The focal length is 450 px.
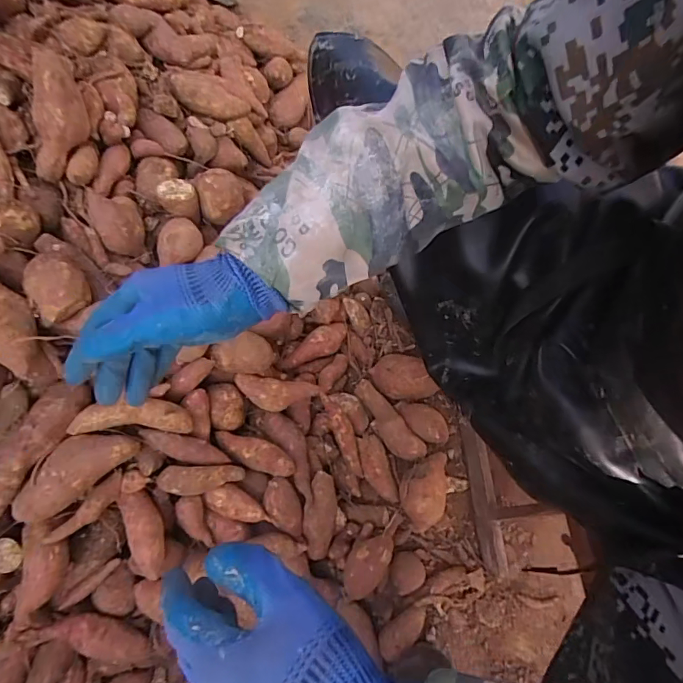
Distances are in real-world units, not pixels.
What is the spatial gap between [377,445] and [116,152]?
1.898 feet

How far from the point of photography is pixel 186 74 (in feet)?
2.441

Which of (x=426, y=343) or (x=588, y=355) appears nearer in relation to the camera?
(x=588, y=355)

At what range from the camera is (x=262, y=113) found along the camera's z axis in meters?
0.828

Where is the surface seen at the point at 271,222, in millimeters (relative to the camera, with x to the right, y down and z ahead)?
(-50, -84, 323)

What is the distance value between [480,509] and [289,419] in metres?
0.335

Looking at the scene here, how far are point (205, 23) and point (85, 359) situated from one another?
0.882 metres

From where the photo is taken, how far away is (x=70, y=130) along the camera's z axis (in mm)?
562

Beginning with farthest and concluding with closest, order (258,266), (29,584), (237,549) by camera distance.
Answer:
(29,584), (258,266), (237,549)

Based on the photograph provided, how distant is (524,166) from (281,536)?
526mm

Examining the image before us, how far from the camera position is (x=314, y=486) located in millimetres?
630

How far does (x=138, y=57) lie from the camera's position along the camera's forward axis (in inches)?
28.58

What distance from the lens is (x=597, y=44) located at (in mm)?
236

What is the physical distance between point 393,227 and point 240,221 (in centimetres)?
11.3

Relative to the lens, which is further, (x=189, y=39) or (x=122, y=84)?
(x=189, y=39)

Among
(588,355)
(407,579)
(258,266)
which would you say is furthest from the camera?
(407,579)

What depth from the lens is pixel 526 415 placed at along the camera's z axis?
398mm

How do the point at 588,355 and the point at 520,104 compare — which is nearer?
the point at 520,104

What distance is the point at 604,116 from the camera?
9.38 inches

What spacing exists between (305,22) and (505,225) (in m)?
1.180

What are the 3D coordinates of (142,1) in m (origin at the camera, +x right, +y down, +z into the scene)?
(-0.339, -0.578, 0.772)

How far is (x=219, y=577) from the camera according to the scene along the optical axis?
26.9 centimetres

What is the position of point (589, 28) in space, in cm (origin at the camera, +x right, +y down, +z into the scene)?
(12.9, -16.3, 23.6)
